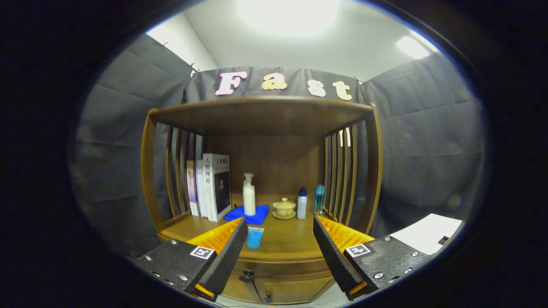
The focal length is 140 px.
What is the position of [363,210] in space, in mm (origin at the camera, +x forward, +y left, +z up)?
(257, -196, -134)

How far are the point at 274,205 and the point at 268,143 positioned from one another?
11.10 inches

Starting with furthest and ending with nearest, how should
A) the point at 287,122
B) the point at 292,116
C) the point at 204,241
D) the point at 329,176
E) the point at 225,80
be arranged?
the point at 225,80 → the point at 329,176 → the point at 287,122 → the point at 292,116 → the point at 204,241

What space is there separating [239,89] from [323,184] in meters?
0.996

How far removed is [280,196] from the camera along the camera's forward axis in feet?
1.889

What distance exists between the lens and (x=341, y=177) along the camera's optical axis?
428 millimetres

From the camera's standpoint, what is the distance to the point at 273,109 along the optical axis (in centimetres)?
28.5

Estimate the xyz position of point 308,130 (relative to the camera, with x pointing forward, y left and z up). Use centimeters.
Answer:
(47.4, -10.7, 11.8)

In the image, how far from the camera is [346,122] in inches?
13.73

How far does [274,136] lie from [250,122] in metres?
0.211

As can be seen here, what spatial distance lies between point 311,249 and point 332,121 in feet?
1.271

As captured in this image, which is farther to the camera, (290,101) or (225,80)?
(225,80)

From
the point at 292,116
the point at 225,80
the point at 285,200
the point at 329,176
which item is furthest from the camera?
the point at 225,80

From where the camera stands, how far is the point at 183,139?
402 mm

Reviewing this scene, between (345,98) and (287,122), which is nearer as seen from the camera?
(287,122)

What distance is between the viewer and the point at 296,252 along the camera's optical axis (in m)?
0.260

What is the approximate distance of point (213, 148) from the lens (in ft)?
1.877

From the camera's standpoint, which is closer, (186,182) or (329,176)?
(186,182)

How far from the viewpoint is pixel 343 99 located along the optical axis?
101.1cm

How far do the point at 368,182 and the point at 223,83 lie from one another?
1252 mm

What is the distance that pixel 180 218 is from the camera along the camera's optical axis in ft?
1.147

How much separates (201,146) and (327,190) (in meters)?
0.574

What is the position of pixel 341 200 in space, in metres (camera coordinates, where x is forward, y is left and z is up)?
(0.380, -0.197, -0.143)
